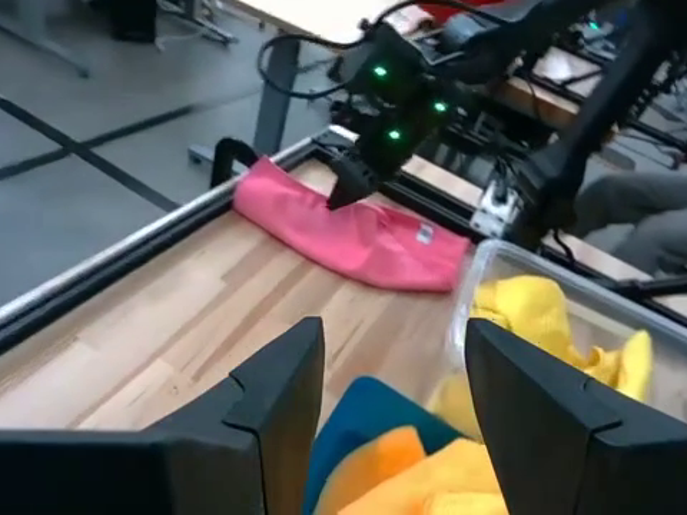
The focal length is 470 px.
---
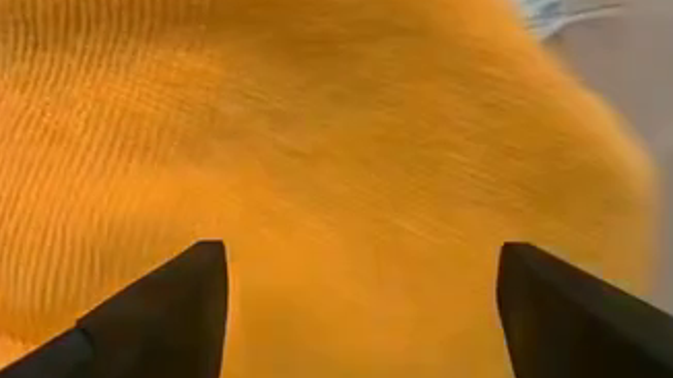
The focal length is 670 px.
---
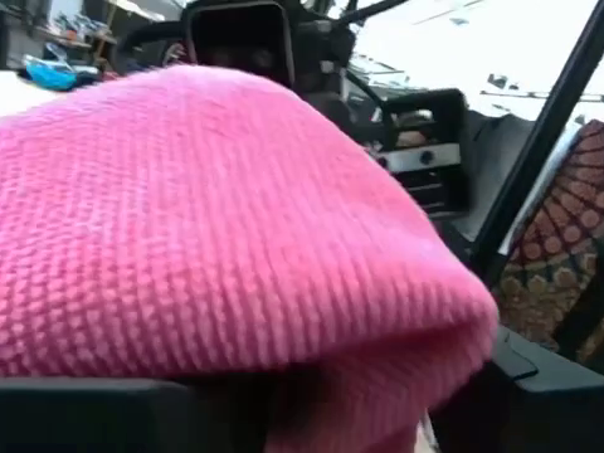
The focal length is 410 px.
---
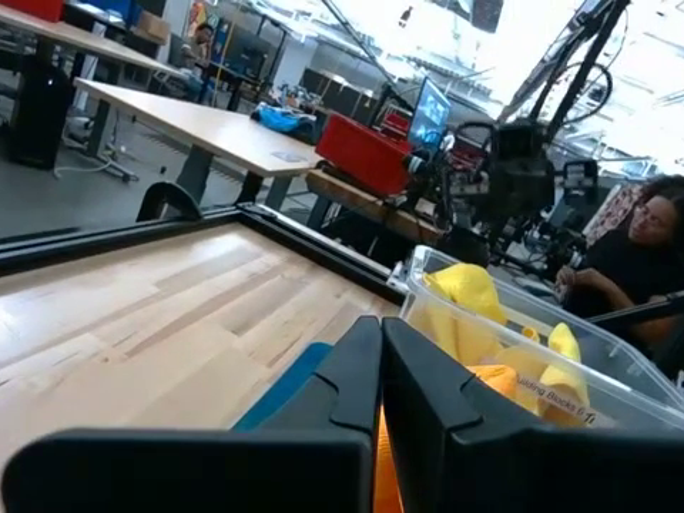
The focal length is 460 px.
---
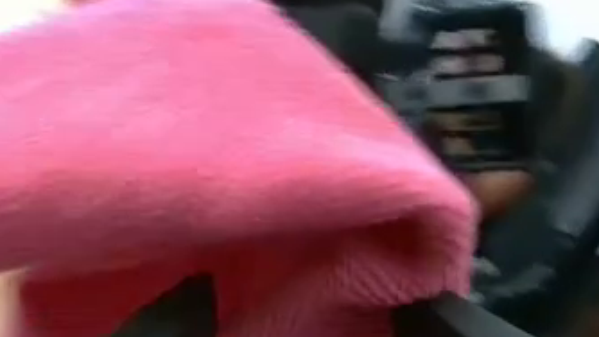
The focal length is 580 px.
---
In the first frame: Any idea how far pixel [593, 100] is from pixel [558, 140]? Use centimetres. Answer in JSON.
{"value_cm": 6.3}

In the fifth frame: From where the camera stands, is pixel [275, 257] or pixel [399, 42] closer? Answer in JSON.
{"value": "pixel [275, 257]"}

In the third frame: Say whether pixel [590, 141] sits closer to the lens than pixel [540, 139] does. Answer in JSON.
{"value": false}

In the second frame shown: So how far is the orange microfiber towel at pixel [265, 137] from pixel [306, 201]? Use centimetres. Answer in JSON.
{"value_cm": 1.8}

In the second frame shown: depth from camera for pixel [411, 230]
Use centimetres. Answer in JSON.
{"value_cm": 15.8}

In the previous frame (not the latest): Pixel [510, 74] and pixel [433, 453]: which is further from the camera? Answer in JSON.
{"value": "pixel [510, 74]"}

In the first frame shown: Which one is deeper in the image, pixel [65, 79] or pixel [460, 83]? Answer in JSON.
{"value": "pixel [65, 79]"}

